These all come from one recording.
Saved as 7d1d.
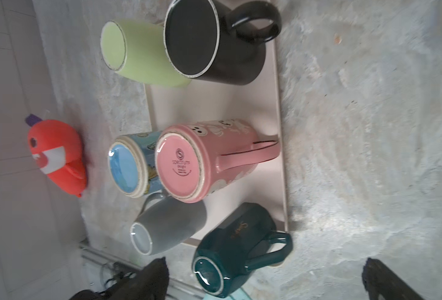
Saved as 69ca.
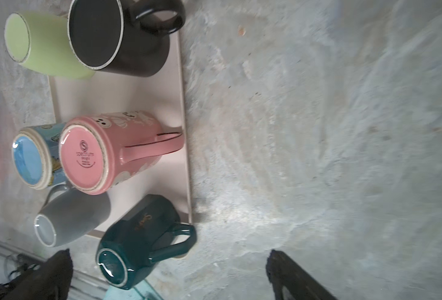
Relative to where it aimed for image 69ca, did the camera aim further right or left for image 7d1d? Left
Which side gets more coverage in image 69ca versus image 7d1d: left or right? Right
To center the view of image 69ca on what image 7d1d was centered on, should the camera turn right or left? Left
